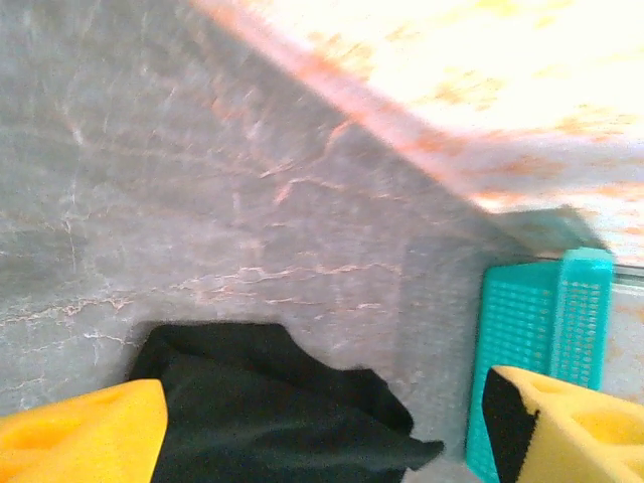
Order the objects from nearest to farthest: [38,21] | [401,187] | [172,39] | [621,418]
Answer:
[621,418] → [38,21] → [172,39] → [401,187]

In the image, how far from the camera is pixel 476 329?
538 millimetres

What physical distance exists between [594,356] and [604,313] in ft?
0.227

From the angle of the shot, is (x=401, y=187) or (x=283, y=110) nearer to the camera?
(x=283, y=110)

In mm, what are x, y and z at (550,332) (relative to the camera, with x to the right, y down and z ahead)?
(262, 101, 440)

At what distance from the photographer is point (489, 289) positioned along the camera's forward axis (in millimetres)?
524

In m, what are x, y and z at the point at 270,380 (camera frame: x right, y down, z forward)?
(-0.033, 0.099, 0.282)

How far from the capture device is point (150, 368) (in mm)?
227

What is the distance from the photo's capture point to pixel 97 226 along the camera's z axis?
0.216 m

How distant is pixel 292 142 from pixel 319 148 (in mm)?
29

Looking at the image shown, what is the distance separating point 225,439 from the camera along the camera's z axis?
24.8cm

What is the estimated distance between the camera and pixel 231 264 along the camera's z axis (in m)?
0.275

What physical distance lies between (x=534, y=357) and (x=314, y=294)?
0.298 metres

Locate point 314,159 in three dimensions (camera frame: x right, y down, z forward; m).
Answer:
(-0.002, -0.067, 0.317)

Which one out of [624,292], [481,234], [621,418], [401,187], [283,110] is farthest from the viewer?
[624,292]

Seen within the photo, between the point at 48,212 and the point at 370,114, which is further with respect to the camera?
the point at 370,114

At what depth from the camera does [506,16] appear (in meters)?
0.207

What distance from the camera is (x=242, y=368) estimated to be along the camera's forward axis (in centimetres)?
26.9

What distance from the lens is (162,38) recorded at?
9.09 inches

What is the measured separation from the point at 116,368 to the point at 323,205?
7.44 inches

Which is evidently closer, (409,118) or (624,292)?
(409,118)

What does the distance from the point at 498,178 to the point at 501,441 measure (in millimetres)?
386

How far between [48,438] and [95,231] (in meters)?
0.168
